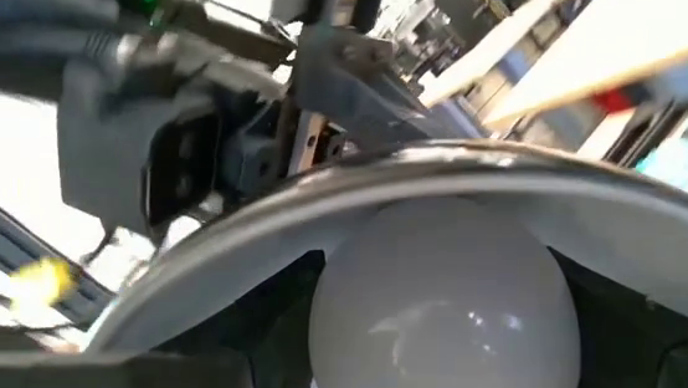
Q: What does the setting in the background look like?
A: It looks like a cluttered, brightly lit indoor space with dark equipment, seen at a tilt and partly blurred.
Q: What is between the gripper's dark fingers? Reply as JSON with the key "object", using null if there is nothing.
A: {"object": "smooth, rounded white bulb"}
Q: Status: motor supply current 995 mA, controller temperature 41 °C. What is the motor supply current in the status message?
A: The motor supply current is 995 mA.
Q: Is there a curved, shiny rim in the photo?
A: Yes, a curved, shiny rim runs across the photo.
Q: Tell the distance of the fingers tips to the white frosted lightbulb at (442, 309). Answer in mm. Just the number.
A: 33
